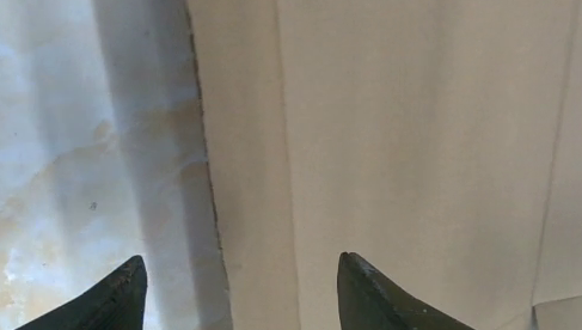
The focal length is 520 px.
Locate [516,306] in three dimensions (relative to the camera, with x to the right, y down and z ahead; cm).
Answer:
(14.5, 9.2, 34.0)

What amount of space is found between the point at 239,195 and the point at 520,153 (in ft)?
0.568

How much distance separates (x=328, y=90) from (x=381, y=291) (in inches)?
4.39

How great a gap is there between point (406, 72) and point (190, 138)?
0.337 feet

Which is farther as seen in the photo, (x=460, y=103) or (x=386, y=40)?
(x=460, y=103)

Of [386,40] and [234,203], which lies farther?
[386,40]

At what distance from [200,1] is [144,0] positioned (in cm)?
1.9

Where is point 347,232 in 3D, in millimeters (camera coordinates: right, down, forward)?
(25, 31, 237)

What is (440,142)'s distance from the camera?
25.5 centimetres

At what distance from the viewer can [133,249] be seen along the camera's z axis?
0.180m

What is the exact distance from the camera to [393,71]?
0.742 ft

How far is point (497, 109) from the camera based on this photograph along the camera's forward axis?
10.71 inches

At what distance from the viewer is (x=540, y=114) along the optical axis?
293mm

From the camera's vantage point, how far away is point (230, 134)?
0.190 m

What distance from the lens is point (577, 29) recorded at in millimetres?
289

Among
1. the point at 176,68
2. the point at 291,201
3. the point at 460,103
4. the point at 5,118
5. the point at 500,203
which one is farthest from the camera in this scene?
the point at 500,203

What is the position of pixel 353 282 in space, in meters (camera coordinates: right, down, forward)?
(0.015, 0.029, 0.127)

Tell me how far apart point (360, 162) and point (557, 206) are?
169 mm

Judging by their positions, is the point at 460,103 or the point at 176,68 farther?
the point at 460,103

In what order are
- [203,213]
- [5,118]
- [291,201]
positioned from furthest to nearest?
1. [291,201]
2. [203,213]
3. [5,118]

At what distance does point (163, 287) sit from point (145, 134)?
60mm

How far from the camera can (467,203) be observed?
11.06 inches

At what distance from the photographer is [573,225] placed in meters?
0.347
